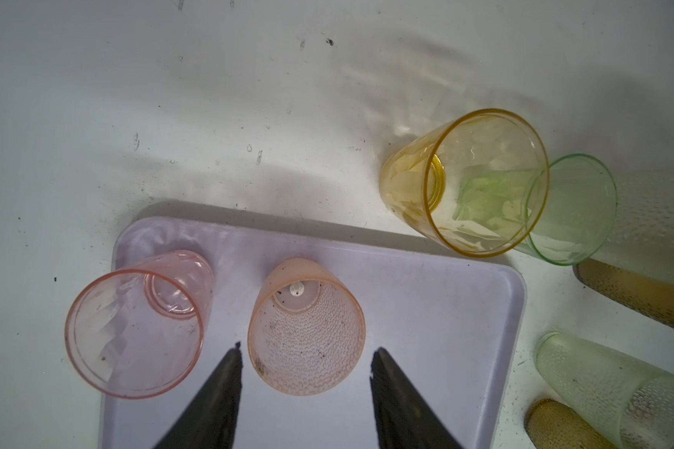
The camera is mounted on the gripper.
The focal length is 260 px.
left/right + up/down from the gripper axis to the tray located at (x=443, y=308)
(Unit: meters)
right 0.140 m and down 0.108 m

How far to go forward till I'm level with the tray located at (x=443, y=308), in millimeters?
around 129 mm

